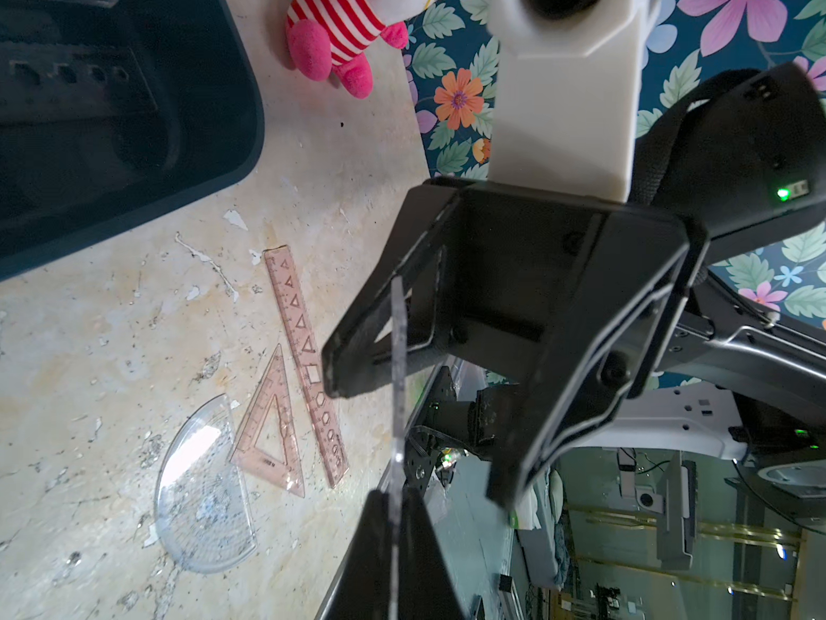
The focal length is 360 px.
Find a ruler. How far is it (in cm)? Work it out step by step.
Location: (279, 262)
Opposite edges: (275, 248), (341, 479)
Size in pixels = sqrt((341 - 275)^2 + (479 - 248)^2) = 240 px
Real size ≈ 21.2 cm
Depth = focal length * real size / size in pixels = 360 * 21.2 / 240 = 31.8 cm
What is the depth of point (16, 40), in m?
0.164
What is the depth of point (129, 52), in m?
0.207
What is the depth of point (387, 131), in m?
0.504
